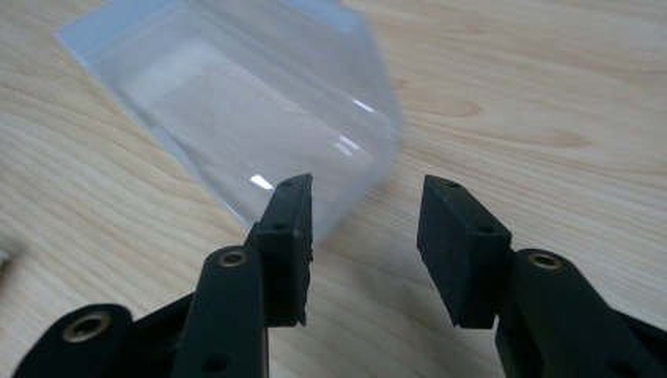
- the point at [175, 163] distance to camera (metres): 0.17
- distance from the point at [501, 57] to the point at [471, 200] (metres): 0.14
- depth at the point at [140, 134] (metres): 0.19
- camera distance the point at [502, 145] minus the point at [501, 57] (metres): -0.03
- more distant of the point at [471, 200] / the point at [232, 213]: point at [232, 213]
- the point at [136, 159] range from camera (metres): 0.18
